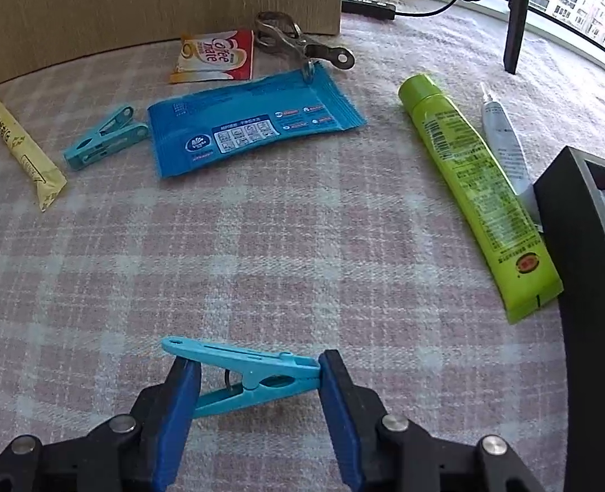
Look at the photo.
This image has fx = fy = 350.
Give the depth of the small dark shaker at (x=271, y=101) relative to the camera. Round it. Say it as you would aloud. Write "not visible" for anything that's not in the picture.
not visible
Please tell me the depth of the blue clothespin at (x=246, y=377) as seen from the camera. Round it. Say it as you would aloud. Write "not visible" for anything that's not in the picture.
Ten centimetres.
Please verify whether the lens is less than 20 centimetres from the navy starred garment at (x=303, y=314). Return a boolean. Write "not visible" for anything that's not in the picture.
not visible
